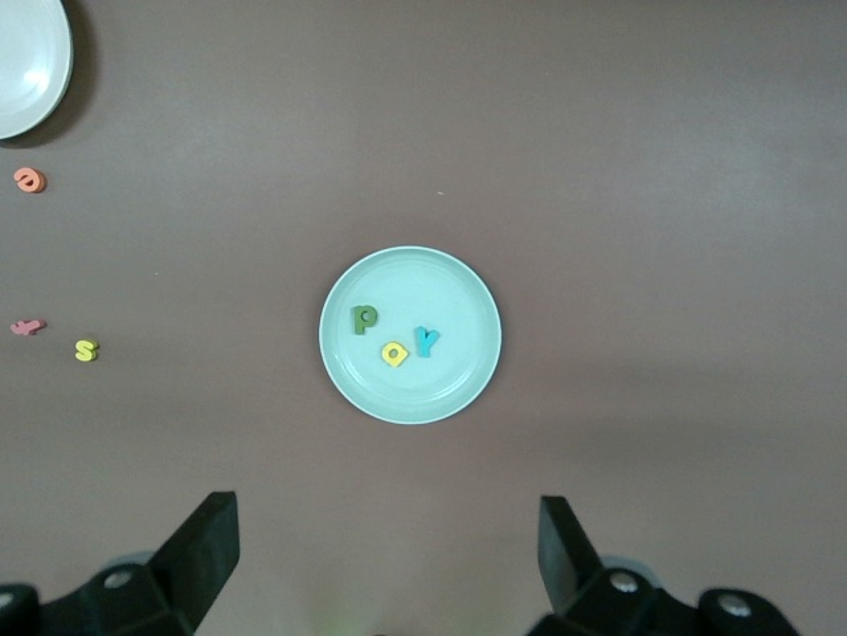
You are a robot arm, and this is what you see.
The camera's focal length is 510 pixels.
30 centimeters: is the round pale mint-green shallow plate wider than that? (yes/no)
No.
